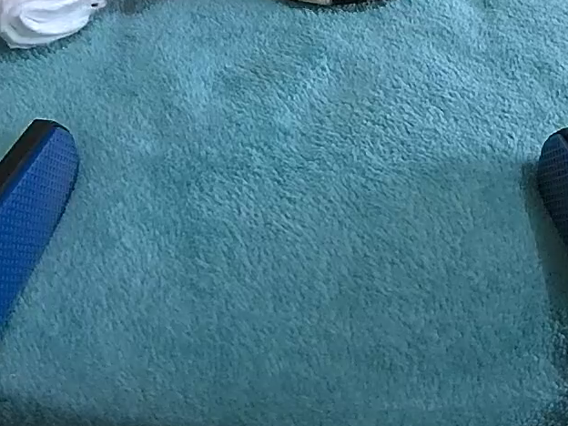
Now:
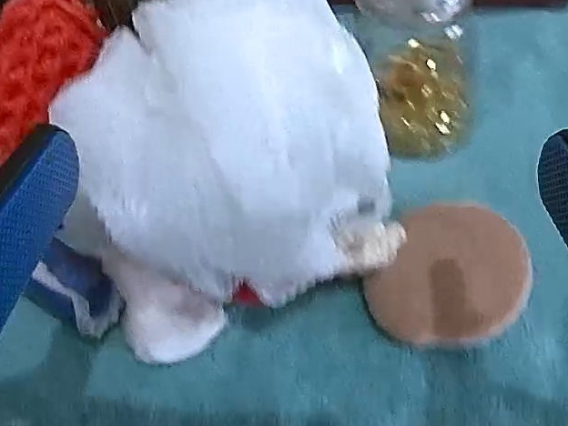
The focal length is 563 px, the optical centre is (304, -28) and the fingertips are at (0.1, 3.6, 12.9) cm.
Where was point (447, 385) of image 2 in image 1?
[365, 35]
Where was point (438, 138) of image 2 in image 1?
out of view
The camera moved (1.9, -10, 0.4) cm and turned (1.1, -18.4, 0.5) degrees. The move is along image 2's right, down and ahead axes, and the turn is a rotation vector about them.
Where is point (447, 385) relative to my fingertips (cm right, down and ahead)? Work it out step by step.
Same point in image 1: (365, 35)
Lens distortion: too large to triangulate
Depth by eye ≈ 12.6 cm
Right of the camera ≈ 4.1 cm
Down from the camera ≈ 11.9 cm
Offset = (right, down, depth) - fingertips = (4.1, 11.9, 12.6) - (0.1, 3.6, 12.9) = (4.0, 8.3, -0.3) cm
Between the fingers? no
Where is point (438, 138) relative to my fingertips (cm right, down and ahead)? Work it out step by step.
Same point in image 1: out of view, so can't triangulate
Depth by eye ≈ 20.3 cm
Right of the camera ≈ 5.1 cm
Down from the camera ≈ 6.3 cm
Offset = (right, down, depth) - fingertips = (5.1, 6.3, 20.3) - (0.1, 3.6, 12.9) = (5.0, 2.7, 7.4) cm
Between the fingers? no
